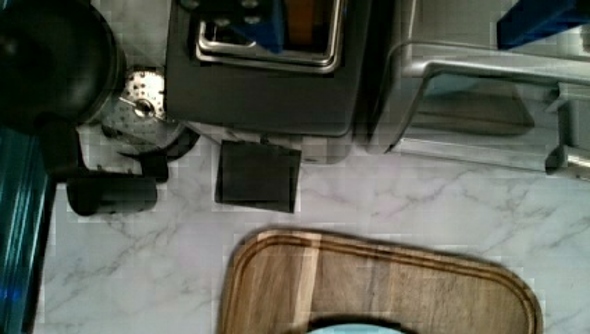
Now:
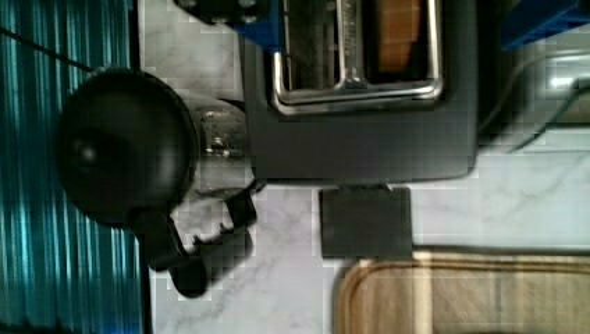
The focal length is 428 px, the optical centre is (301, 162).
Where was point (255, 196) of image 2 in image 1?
[171, 163]
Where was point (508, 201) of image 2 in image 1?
[395, 200]
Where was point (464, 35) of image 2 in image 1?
[358, 22]
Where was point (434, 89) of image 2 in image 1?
[329, 64]
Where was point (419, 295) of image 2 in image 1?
[305, 273]
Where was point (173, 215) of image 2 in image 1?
[80, 130]
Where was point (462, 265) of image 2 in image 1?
[346, 249]
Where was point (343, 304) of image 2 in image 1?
[234, 273]
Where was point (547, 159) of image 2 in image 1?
[432, 169]
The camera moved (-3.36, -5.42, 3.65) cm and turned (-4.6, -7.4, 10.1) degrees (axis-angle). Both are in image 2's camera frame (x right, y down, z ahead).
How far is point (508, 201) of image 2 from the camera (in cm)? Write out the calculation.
Same point in image 1: (395, 200)
Lens distortion: small
With the camera's turn undone = (395, 200) rotated by (4.6, 7.4, -10.1) degrees = (457, 144)
Disparity in y = 144 − 201 = -57 px
Pixels from centre = 144 − 162 = -18 px
Depth = (focal length × move down − pixels from centre × move ahead) / disparity = (428 × (-5.42) − (-18) × 3.65) / (-57) = (-2319.76 − (-65.7)) / (-57) = -2254.06 / (-57) = 39.5 cm
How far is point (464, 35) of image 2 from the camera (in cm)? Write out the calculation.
Same point in image 1: (358, 22)
Lens distortion: small
With the camera's turn undone = (358, 22) rotated by (4.6, 7.4, -10.1) degrees = (388, -34)
Disparity in x = 388 − 464 = -76 px
Pixels from centre = 388 − 301 = 87 px
Depth = (focal length × move right − pixels from centre × move ahead) / disparity = (428 × (-3.36) − 87 × 3.65) / (-76) = (-1438.08 − 317.55) / (-76) = -1755.63 / (-76) = 23.1 cm
